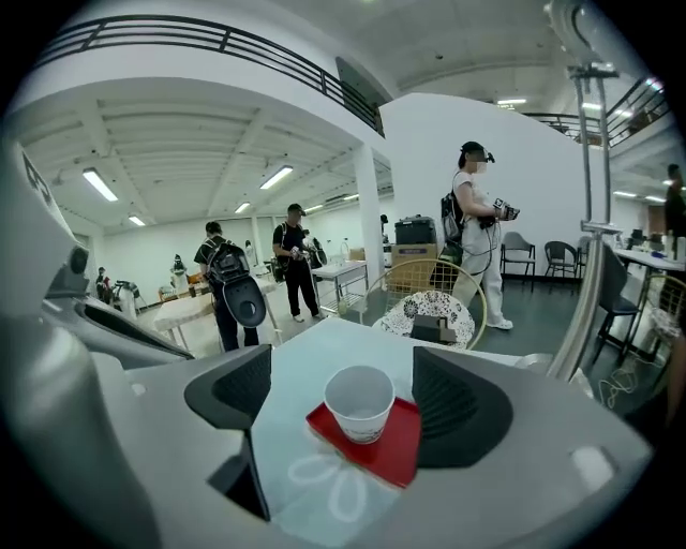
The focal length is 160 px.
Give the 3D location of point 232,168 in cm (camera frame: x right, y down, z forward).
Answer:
(-184.6, -173.7, 217.7)

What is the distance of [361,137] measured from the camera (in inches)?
81.13

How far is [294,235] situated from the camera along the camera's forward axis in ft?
6.569

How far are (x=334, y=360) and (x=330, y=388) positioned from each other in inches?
6.05

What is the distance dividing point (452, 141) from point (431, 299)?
114.72 inches

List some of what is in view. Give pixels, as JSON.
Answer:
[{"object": "tray", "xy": [393, 449]}, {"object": "white paper cup", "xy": [359, 403]}]

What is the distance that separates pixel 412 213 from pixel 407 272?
1254mm

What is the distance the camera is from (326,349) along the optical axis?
343mm

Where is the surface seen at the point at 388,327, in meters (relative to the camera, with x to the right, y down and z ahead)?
(0.203, 0.241, 0.663)

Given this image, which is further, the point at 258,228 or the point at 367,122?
the point at 258,228

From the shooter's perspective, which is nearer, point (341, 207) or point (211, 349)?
point (211, 349)

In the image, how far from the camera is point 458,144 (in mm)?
1875

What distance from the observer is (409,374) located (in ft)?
0.774

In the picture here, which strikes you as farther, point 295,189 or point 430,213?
point 295,189

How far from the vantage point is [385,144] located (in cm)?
264.3

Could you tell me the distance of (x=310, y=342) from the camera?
0.372m

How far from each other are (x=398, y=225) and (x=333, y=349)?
89.25 inches

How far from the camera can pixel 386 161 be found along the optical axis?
9.241 ft
